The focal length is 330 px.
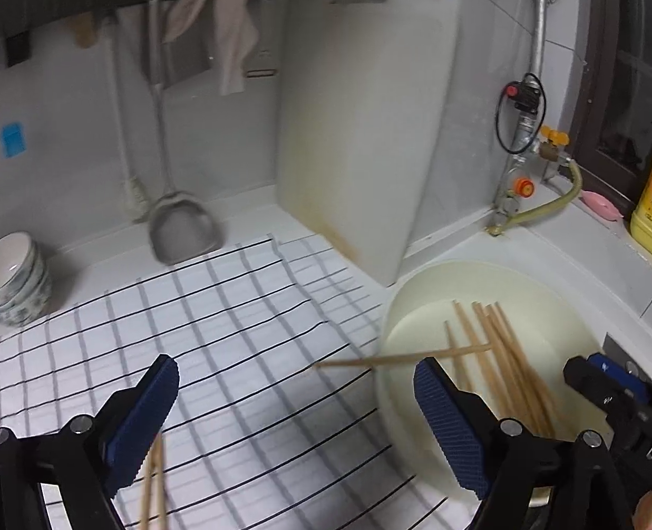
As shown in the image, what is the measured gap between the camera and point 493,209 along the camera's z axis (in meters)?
0.581

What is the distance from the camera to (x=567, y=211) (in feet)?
1.575

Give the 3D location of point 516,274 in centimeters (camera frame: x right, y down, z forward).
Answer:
(25.0, 1.1, 37.0)

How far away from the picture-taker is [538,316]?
1.200 ft

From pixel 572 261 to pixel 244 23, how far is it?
668 millimetres

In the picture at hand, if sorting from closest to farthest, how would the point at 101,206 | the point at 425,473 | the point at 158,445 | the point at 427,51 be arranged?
the point at 425,473 < the point at 158,445 < the point at 427,51 < the point at 101,206

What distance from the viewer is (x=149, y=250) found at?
1.496 ft

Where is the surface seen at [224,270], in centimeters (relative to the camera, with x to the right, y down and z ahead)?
(-13.3, 0.7, 41.1)

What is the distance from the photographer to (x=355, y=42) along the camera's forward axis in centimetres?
32.8

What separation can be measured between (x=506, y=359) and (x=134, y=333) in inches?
17.29

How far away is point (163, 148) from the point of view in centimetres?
35.8

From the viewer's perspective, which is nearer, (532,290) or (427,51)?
(427,51)

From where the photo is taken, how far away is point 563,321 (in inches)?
13.20

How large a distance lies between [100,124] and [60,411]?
362mm

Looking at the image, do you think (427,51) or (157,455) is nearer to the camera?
(157,455)

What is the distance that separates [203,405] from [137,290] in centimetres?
17.6

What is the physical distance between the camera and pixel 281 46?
1.369 ft

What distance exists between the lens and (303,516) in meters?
0.211

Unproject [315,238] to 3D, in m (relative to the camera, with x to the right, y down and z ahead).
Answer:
(-0.015, -0.039, 0.484)

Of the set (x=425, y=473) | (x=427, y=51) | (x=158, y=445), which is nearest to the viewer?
(x=425, y=473)

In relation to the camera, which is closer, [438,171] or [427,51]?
[427,51]

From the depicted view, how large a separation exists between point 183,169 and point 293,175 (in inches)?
7.09

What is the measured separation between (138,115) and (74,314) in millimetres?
278
